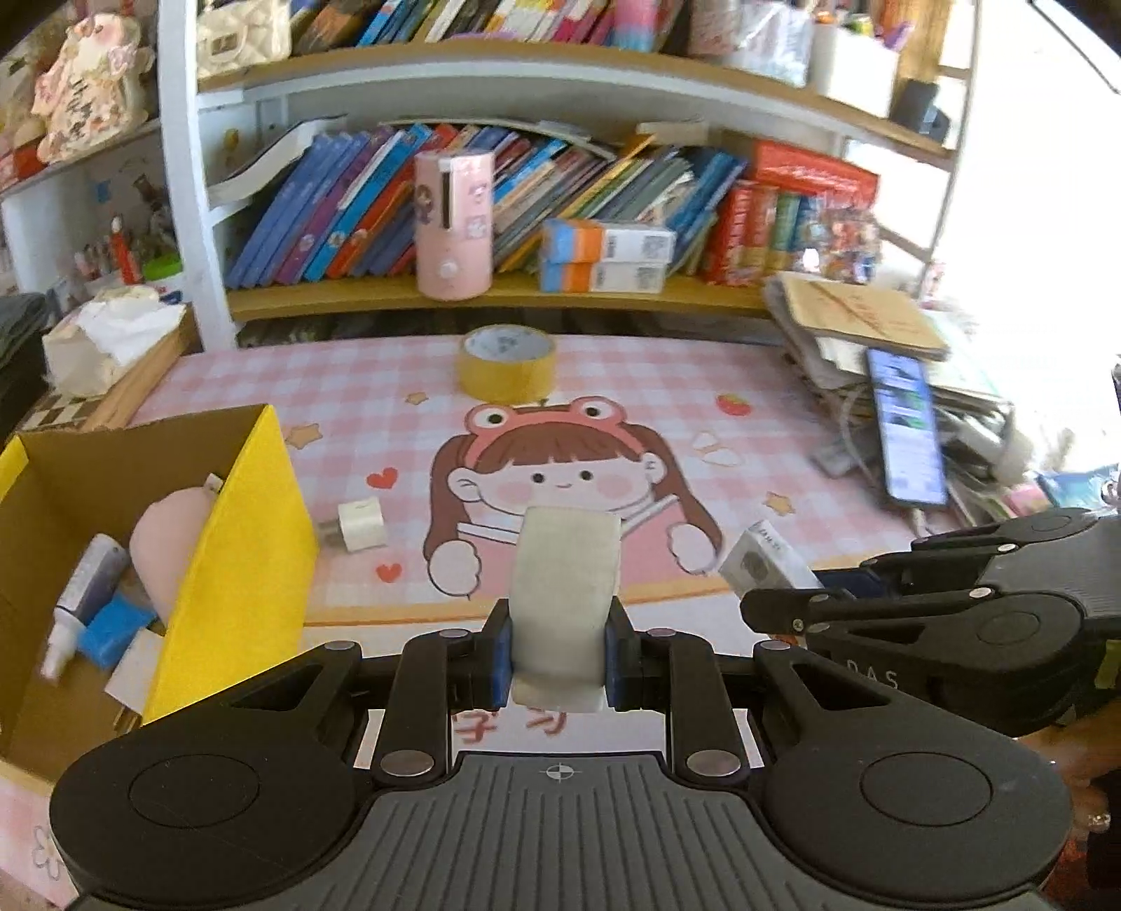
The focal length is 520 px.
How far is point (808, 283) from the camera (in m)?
0.516
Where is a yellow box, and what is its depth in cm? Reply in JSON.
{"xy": [233, 560], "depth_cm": 19.8}
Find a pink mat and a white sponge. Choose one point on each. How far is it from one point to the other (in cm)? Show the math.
Pink mat: at (762, 391), depth ≈ 52.0 cm
White sponge: at (564, 582), depth ≈ 13.2 cm
Difference in the image plane ≈ 24.5 cm
Depth difference = 52.0 − 13.2 = 38.8 cm
Distance = √(difference in the image plane² + depth difference²) = √(24.5² + 38.8²) = 45.9 cm
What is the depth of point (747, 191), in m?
0.564
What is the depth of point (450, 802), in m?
0.053
